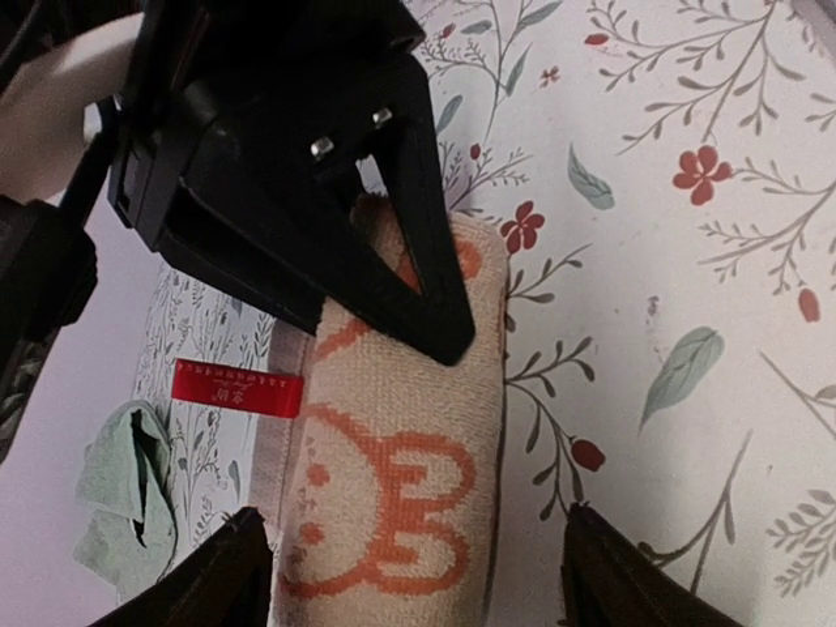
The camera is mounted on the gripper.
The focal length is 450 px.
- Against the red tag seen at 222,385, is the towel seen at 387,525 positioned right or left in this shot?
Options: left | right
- right
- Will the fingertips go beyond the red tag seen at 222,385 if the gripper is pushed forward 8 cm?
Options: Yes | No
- Yes
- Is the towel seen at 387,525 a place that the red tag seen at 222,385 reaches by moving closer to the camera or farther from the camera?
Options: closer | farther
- closer
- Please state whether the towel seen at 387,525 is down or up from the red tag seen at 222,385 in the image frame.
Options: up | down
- down
